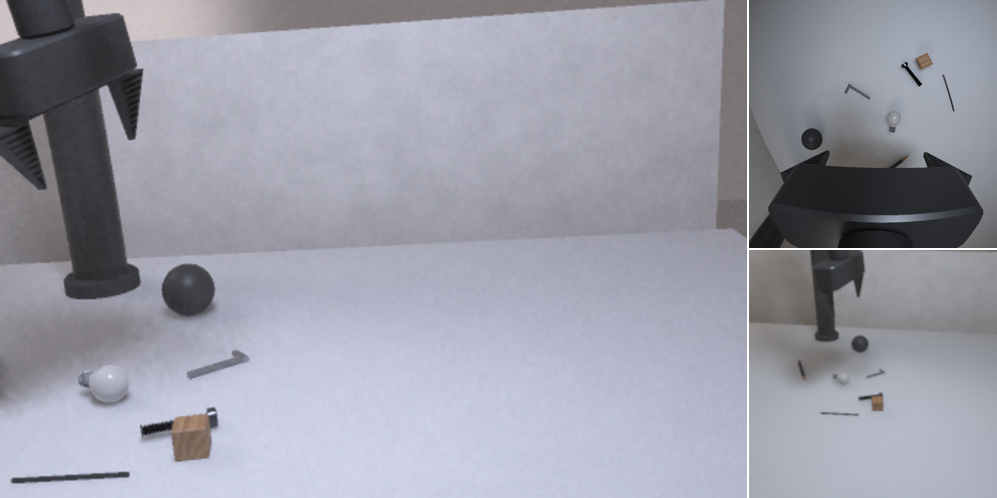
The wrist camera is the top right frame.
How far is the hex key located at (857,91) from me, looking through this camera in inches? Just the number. 14.0
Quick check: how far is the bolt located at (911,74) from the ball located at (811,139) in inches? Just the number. 10.8
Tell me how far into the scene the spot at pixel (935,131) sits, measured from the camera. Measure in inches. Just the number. 13.7
